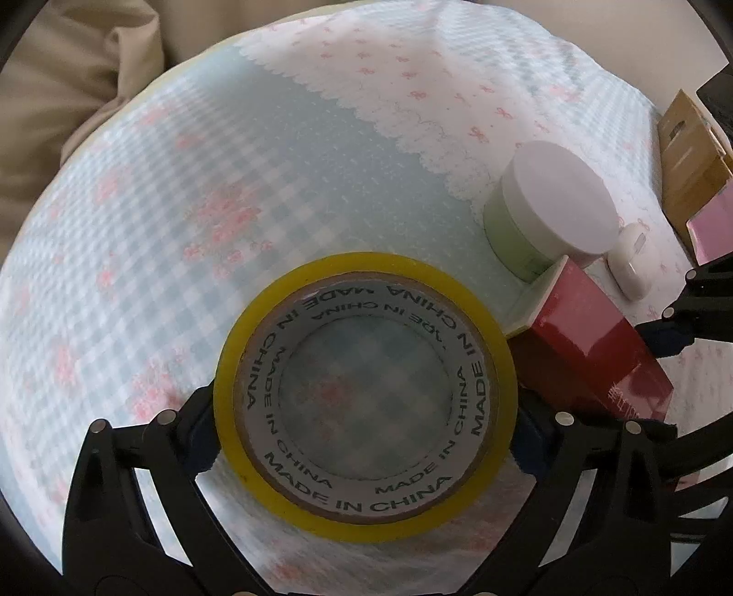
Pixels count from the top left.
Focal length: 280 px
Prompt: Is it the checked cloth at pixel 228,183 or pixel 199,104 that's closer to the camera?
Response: the checked cloth at pixel 228,183

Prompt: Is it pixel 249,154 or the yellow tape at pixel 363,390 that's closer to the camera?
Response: the yellow tape at pixel 363,390

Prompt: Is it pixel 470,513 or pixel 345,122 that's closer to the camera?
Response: pixel 470,513

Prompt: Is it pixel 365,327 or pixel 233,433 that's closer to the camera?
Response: pixel 233,433

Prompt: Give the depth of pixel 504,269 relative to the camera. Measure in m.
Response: 0.121 meters

